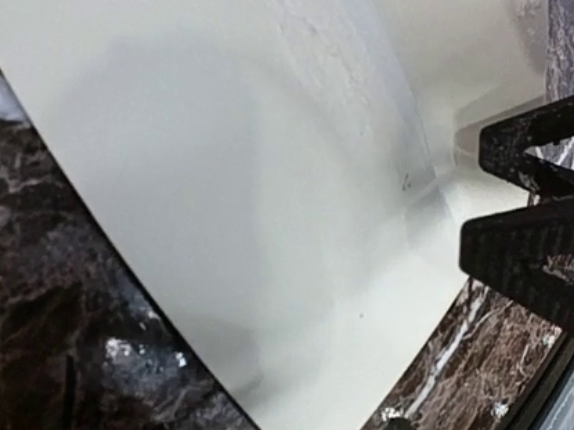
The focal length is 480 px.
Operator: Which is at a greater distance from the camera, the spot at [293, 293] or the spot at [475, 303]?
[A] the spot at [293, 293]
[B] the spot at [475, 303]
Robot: B
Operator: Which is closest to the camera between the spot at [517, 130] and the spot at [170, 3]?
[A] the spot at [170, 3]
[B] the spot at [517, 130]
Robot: A
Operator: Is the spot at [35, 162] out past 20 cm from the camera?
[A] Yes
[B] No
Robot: B
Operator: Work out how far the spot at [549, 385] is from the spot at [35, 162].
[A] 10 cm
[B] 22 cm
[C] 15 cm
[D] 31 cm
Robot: D
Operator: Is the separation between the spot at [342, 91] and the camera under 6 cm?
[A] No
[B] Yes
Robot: A
